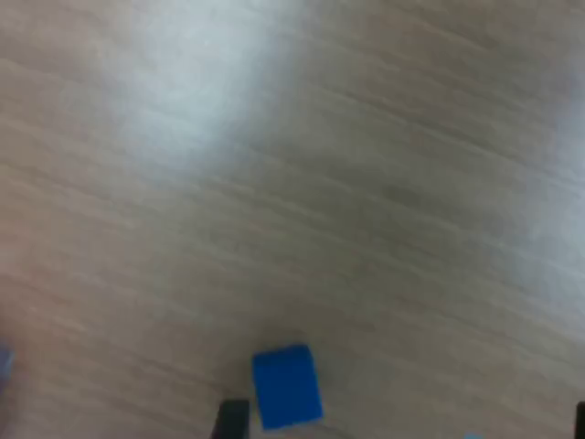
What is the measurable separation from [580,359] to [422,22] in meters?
0.173

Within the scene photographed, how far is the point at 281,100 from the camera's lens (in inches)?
10.11

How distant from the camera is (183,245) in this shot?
0.832 feet

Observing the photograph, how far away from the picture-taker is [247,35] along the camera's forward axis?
0.256 m

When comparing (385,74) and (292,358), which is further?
(385,74)

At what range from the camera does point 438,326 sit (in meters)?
0.259

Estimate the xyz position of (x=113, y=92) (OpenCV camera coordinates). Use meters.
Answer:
(-0.080, -0.058, 0.253)

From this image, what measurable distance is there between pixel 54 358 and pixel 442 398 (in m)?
0.176

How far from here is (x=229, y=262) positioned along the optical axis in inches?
10.02

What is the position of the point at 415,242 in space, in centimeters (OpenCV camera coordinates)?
(5.7, 1.0, 25.9)

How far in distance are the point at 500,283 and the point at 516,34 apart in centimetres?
11.6

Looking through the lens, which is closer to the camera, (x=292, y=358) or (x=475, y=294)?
(x=292, y=358)

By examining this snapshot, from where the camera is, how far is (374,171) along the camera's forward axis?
0.848ft

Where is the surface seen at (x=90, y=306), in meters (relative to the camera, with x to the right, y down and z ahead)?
(-0.090, 0.038, 0.251)

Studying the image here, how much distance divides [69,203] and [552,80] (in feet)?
0.750

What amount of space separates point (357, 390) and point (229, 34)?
0.566ft

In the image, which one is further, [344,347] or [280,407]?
[344,347]

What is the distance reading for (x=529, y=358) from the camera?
0.857 ft

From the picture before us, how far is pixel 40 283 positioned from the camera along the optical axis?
0.821 ft

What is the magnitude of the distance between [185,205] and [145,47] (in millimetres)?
73

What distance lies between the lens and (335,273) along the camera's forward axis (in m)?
0.257
